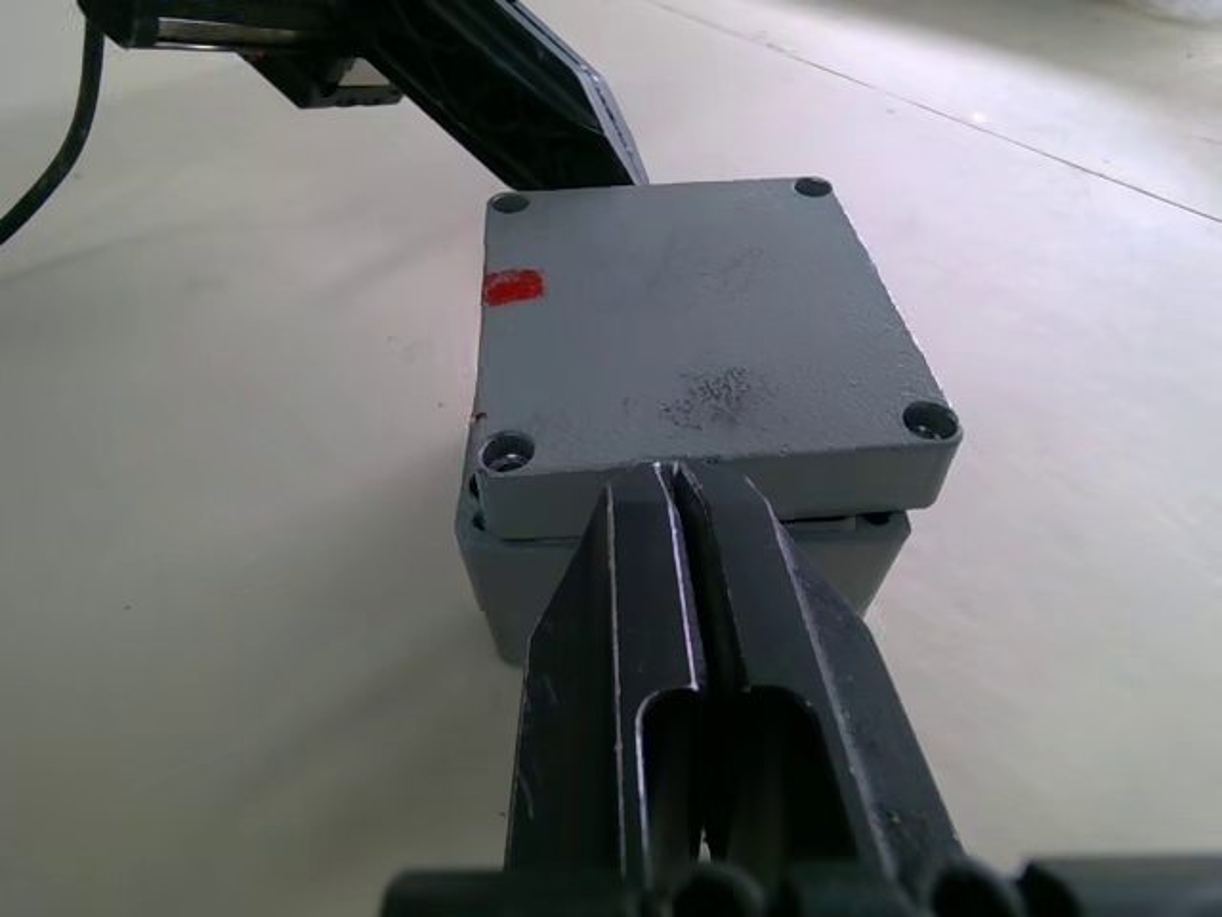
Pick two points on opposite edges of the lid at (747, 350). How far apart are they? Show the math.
Real span ~ 6.9 cm
Edges: (480, 368), (911, 339)
Span in pixels = sqrt((911 - 480)**2 + (368 - 339)**2) = 432 px
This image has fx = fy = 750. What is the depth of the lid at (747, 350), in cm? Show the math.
Depth = focal length * real span / span in pixels = 750 * 6.9 / 432 = 12.0 cm
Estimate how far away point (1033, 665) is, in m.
0.16
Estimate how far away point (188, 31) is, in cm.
13.2
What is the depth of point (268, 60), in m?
0.15
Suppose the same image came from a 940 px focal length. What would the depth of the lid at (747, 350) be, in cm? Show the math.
Depth = focal length * real span / span in pixels = 940 * 6.9 / 432 = 15.0 cm
